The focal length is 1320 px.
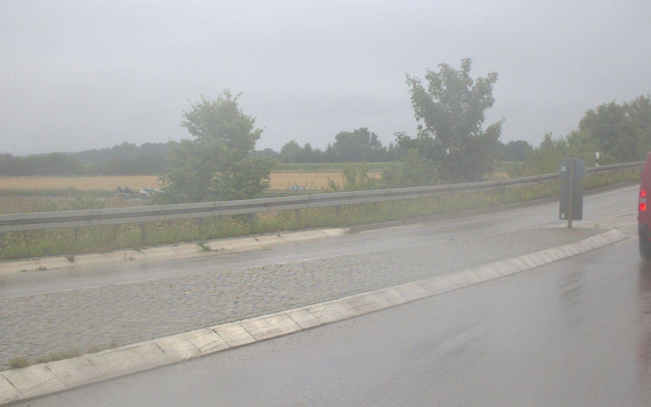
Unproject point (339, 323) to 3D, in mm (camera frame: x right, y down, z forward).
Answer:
(151, 1235, 13719)

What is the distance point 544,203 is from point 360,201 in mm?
11732

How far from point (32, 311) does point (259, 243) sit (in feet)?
48.4

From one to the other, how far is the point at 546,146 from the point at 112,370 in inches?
2431

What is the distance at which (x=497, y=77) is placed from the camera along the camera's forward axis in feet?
165

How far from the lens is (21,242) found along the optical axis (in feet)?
75.0

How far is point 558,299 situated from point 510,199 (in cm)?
2469

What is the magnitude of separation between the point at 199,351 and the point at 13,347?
1567mm

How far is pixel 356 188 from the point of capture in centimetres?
3918

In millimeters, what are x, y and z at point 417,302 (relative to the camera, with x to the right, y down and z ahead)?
(1092, 1171, 15774)

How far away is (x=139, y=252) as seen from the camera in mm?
24327

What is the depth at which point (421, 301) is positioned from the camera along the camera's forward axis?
16082mm

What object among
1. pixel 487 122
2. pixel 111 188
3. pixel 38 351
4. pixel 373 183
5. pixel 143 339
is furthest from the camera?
pixel 487 122

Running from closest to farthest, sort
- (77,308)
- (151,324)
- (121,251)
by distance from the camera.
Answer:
1. (151,324)
2. (77,308)
3. (121,251)

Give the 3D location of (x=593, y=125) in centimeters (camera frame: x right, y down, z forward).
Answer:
(1611, -467, 7973)

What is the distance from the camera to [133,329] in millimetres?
11737

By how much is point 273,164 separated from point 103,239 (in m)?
14.1

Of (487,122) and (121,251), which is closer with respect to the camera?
(121,251)

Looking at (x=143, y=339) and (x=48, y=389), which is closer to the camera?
(x=48, y=389)

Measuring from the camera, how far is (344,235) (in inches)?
1203

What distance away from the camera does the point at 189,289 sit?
606 inches

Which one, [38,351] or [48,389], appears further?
[38,351]

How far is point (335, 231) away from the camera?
3072 centimetres
